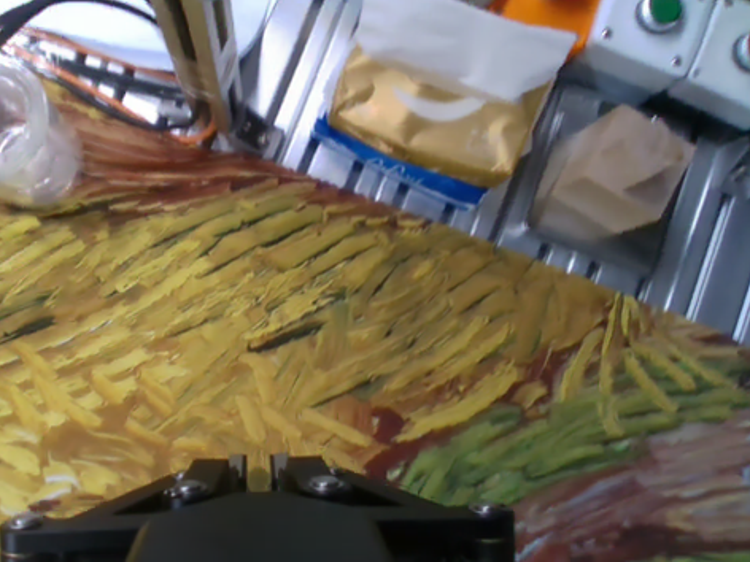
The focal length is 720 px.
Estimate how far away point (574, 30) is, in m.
0.51
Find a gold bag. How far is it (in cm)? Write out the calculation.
Pixel: (467, 148)
Opposite edges: (333, 102), (526, 137)
Size in pixels = √((526 - 333)² + (137 - 102)²) = 196 px
Physical size ≈ 13.1 cm
Distance = focal length · physical size / size in pixels = 720 · 13.1 / 196 = 48.1 cm
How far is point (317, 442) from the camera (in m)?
0.54
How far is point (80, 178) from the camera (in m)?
0.56
